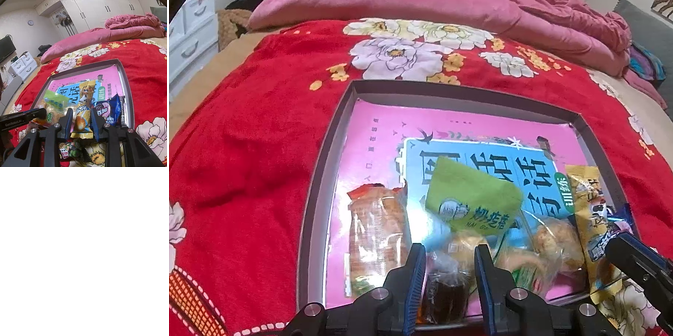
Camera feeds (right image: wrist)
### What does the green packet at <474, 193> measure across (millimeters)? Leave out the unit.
39

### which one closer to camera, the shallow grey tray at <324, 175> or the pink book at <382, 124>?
shallow grey tray

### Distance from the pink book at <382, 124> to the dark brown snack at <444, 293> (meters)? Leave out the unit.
0.174

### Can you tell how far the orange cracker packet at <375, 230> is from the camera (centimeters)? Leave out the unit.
13.7

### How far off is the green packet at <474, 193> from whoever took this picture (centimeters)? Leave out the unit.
13.6

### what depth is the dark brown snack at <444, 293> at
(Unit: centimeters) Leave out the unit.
12.0

